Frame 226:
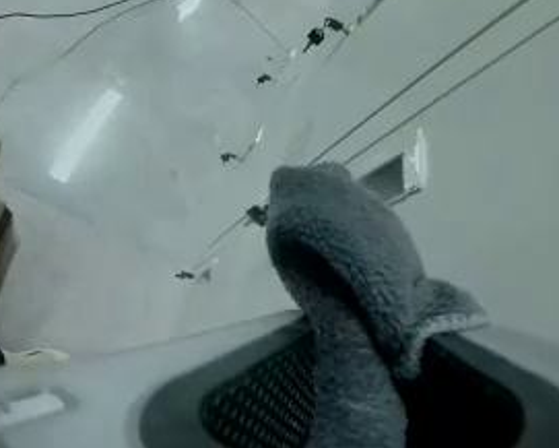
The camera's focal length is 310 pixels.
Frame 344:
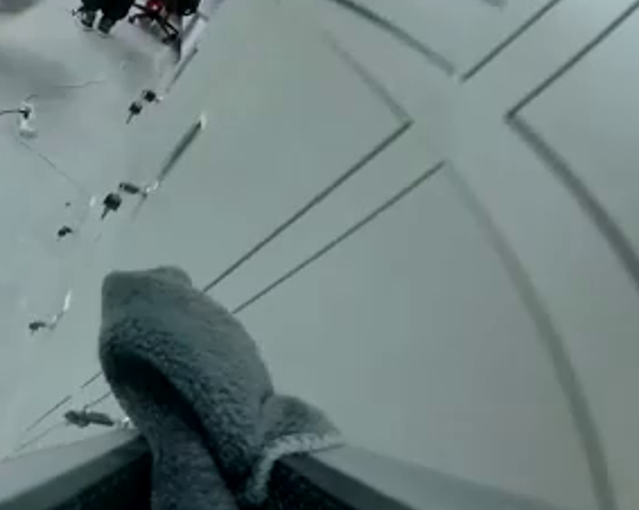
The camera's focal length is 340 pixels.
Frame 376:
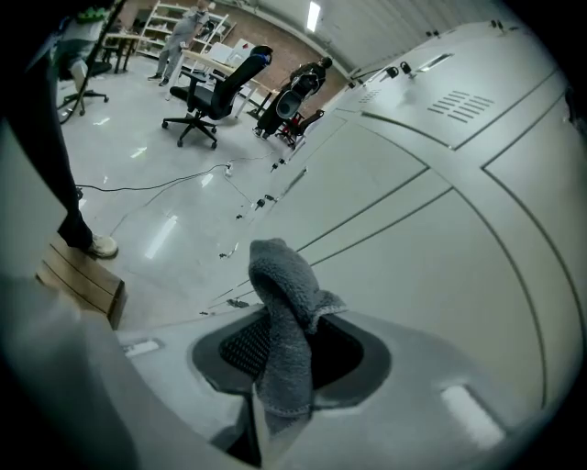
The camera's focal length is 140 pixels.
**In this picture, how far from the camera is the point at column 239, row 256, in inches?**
17.9 inches.

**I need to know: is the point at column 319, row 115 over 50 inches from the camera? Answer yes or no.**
Yes.

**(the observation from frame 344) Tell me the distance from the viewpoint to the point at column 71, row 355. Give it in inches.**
15.0 inches.

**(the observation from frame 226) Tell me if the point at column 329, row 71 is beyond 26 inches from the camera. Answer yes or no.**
No.

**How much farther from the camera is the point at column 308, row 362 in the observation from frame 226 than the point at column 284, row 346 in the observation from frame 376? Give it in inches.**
1.1 inches.

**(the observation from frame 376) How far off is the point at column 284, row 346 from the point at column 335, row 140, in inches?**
13.8 inches.

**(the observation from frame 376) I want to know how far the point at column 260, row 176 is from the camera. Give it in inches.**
62.4 inches.

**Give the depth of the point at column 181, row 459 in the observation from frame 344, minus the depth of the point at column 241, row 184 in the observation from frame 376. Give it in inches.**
-48.4 inches.

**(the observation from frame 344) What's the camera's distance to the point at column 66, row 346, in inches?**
16.2 inches.

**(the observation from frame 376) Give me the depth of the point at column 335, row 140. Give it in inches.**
10.4 inches.

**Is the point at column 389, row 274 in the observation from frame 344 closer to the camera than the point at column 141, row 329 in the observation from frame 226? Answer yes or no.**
Yes.

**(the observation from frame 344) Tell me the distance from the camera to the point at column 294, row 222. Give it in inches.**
7.4 inches.

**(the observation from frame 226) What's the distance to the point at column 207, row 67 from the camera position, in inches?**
40.5 inches.

